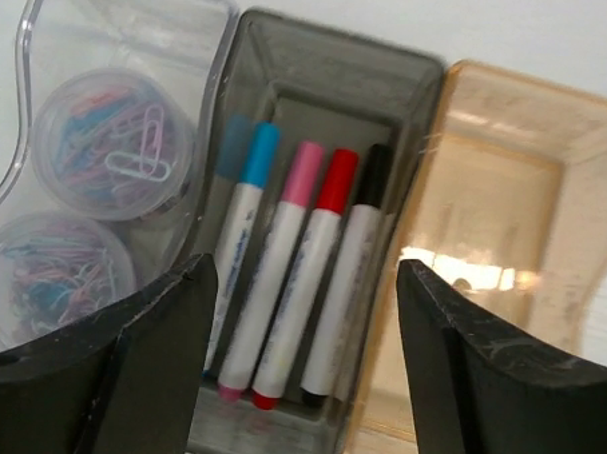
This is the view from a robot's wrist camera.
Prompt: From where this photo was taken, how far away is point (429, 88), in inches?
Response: About 7.9 inches

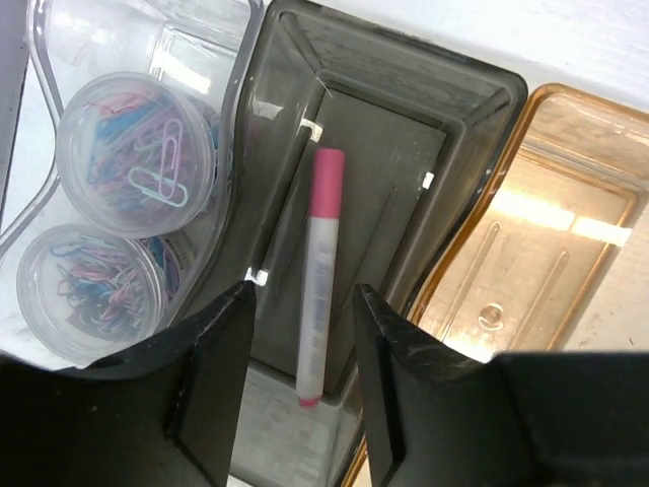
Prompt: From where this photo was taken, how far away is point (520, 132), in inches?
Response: About 4.4 inches

